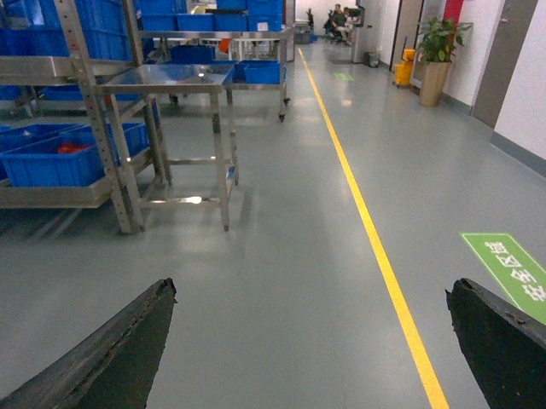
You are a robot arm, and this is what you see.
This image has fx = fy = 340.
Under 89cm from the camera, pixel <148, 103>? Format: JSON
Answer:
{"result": false}
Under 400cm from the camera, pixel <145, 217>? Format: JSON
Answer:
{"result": true}
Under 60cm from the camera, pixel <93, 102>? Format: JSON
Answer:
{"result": false}
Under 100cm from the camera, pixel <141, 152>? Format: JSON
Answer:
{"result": false}
